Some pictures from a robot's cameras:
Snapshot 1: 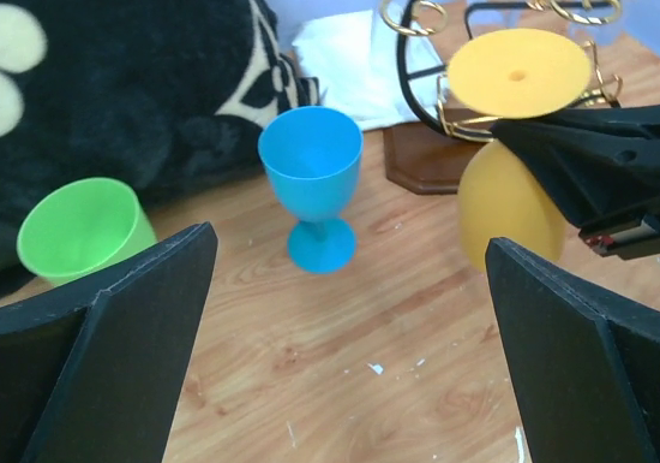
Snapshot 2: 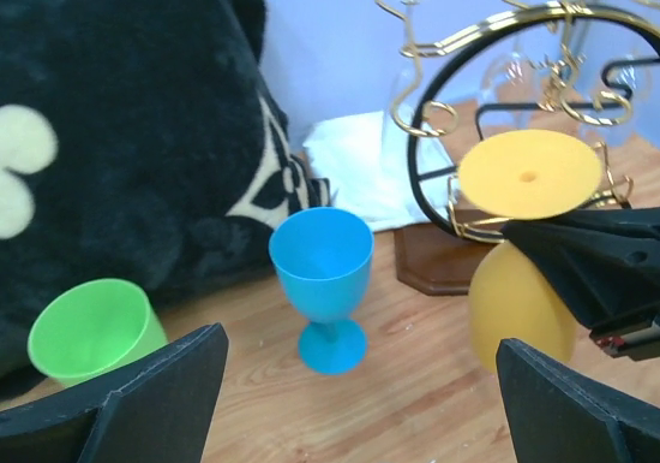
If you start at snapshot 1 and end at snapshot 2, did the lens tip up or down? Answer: up
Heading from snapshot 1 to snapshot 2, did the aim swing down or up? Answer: up
